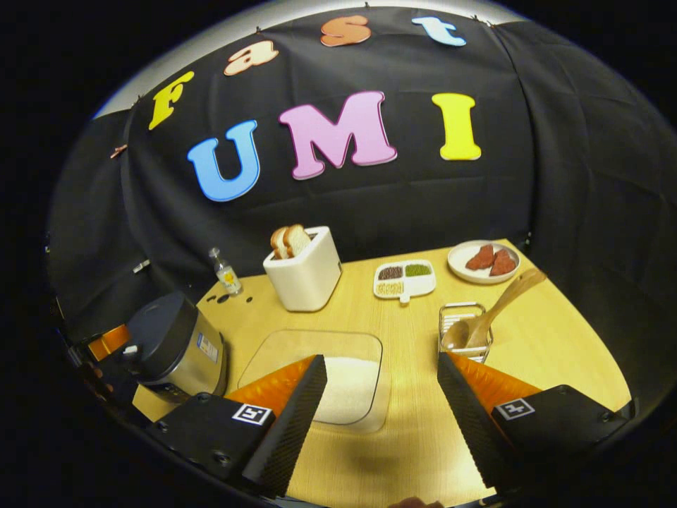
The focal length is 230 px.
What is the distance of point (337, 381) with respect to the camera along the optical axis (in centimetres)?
32.9

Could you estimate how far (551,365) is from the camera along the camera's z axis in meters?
0.196

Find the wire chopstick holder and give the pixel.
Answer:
(452, 320)

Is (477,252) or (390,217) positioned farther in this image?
(390,217)

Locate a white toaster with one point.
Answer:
[307, 271]

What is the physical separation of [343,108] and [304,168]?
0.268 meters

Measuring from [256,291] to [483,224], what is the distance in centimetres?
91.3

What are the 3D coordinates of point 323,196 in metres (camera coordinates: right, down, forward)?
(-0.057, -0.222, 0.755)

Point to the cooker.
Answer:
(173,346)

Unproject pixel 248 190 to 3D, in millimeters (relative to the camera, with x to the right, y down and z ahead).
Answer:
(-338, -261, 758)

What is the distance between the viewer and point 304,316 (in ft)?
1.839

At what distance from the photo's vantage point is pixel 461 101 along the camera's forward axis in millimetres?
543

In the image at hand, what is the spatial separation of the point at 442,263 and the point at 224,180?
2.706 ft

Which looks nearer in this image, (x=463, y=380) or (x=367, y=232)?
(x=463, y=380)

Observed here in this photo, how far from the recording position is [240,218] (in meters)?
0.808

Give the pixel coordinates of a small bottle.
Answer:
[226, 271]

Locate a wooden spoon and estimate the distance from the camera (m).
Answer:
(501, 303), 0.222 m

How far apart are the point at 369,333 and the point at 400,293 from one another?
0.135m

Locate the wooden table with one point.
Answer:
(560,353)

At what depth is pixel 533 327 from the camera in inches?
11.20

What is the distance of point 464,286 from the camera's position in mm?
473

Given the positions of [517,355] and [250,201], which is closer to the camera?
[517,355]

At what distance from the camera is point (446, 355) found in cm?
11.9
